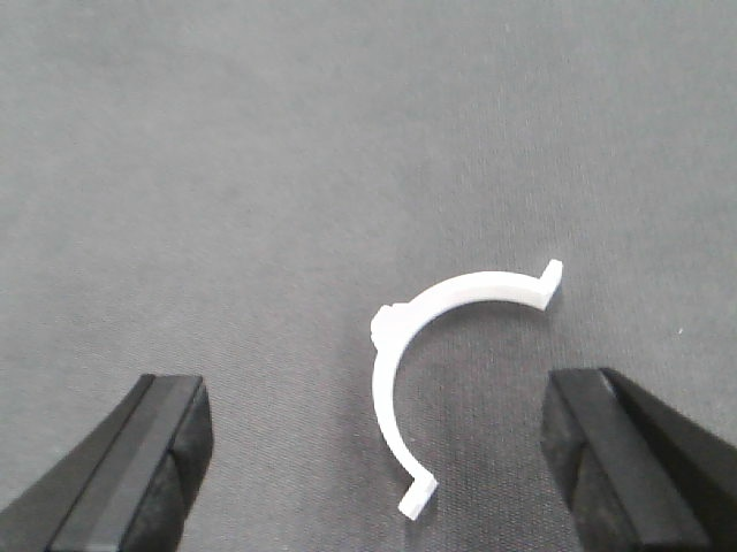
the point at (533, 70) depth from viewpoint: 16.6 in
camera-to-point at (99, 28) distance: 24.1 in
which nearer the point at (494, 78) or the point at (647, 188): the point at (647, 188)
